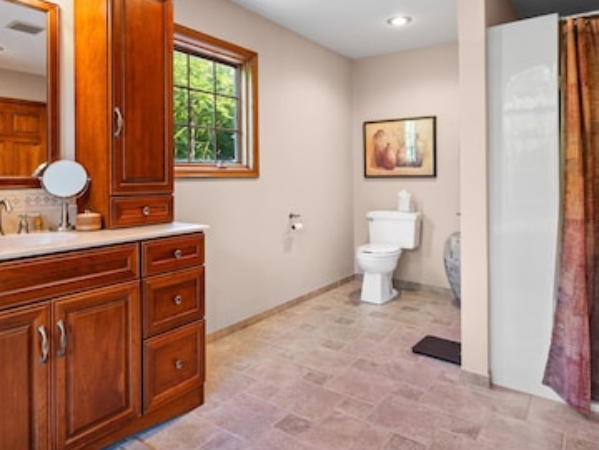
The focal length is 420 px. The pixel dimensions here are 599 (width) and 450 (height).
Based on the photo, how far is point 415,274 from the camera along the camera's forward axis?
177 inches

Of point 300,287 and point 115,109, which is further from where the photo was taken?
point 300,287

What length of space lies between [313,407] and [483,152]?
66.0 inches

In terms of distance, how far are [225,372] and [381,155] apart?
284cm

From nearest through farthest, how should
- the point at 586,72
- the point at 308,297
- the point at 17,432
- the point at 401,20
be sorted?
the point at 17,432 → the point at 586,72 → the point at 401,20 → the point at 308,297

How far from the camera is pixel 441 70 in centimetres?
411

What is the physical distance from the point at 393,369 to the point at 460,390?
1.26 feet

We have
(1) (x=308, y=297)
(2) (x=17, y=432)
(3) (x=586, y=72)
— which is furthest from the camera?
(1) (x=308, y=297)

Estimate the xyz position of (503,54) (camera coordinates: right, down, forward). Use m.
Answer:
(1.14, -0.97, 2.33)

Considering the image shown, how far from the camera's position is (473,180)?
2.48 meters

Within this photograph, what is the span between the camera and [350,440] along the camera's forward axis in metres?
2.06

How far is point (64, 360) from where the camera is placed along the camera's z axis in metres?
1.64

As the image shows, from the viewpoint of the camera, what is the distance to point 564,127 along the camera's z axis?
7.43 ft

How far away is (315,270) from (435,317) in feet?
3.75

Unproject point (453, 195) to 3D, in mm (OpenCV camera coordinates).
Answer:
(1485, -316, 4188)

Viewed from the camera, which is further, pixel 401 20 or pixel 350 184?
pixel 350 184

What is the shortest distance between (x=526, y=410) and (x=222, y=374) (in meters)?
1.65

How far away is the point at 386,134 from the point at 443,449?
315cm

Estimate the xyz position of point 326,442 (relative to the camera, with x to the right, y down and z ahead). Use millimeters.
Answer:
(111, 964, 2037)

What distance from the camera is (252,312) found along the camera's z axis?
3425 millimetres

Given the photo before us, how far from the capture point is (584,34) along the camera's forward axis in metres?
2.18

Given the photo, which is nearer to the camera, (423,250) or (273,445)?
(273,445)

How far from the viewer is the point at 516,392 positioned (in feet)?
8.32
